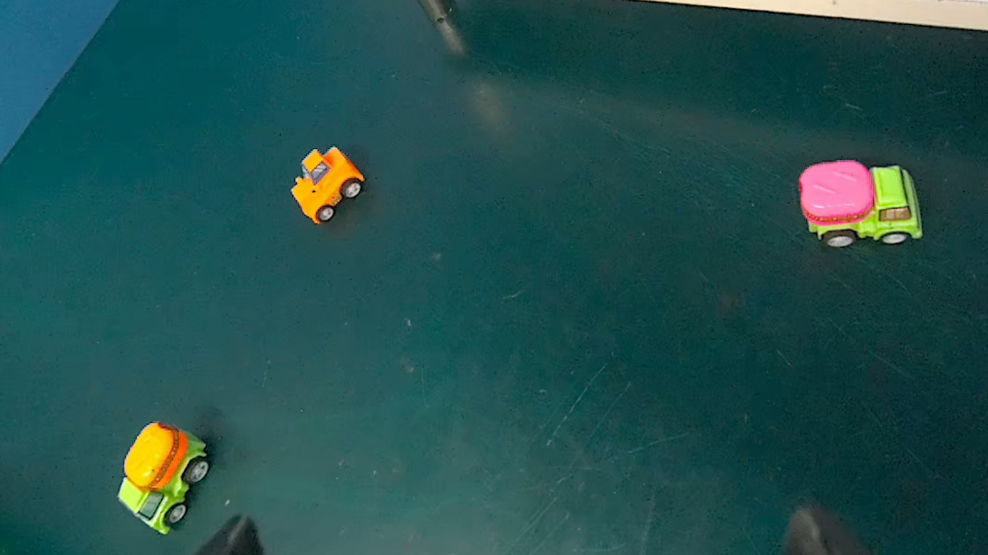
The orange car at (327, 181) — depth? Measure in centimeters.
40.3 centimeters.
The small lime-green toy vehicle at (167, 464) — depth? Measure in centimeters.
34.0 centimeters.
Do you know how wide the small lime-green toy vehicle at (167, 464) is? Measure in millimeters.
38 millimeters
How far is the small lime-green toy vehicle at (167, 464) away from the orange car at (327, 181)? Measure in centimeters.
Around 17.5 centimeters.
